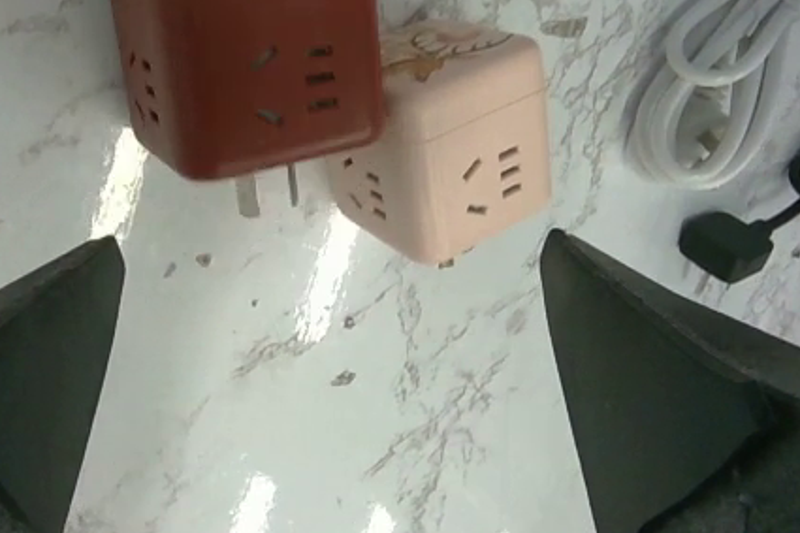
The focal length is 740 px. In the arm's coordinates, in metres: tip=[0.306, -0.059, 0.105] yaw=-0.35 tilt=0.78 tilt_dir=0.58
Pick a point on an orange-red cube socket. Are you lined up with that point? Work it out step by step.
Orange-red cube socket: pixel (247, 40)
Where the gripper would land if lowered straight down: (173, 151)
Gap right in the picture ≈ 0.000 m
Gap up in the picture ≈ 0.040 m
Picture right, in the arm's axes = (cos(yaw), sin(yaw)) = (cos(-0.35), sin(-0.35)) = (0.939, -0.343)
Picture up, in the arm's axes = (-sin(yaw), cos(yaw)) = (0.343, 0.939)
Move = gap right * picture right + gap up * picture up = 0.000 * (0.939, -0.343) + 0.040 * (0.343, 0.939) = (0.014, 0.038) m
Target = tip + move = (0.306, -0.059) + (0.014, 0.038) = (0.320, -0.021) m
Length of the move = sqrt(0.014^2 + 0.038^2) = 0.040 m
Lined up (within 0.02 m)? 0.040 >= 0.02, so no
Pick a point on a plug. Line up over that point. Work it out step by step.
Plug: pixel (729, 247)
Where the gripper would land if lowered straight down: (173, 151)
Gap right in the picture ≈ 0.278 m
Gap up in the picture ≈ -0.085 m
Picture right, in the arm's axes = (cos(yaw), sin(yaw)) = (cos(-0.35), sin(-0.35)) = (0.939, -0.343)
Picture up, in the arm's axes = (-sin(yaw), cos(yaw)) = (0.343, 0.939)
Move = gap right * picture right + gap up * picture up = 0.278 * (0.939, -0.343) + (-0.085) * (0.343, 0.939) = (0.232, -0.175) m
Target = tip + move = (0.306, -0.059) + (0.232, -0.175) = (0.538, -0.234) m
Length of the move = sqrt(0.232^2 + (-0.175)^2) = 0.291 m
Lined up before the move (within 0.02 m)? 0.291 >= 0.02, so no
